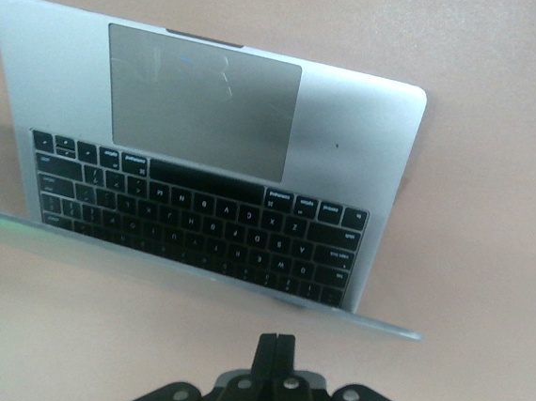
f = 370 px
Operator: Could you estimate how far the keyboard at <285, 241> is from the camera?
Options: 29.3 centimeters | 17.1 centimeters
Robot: 29.3 centimeters
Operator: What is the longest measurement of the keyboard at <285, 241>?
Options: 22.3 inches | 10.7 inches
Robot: 10.7 inches
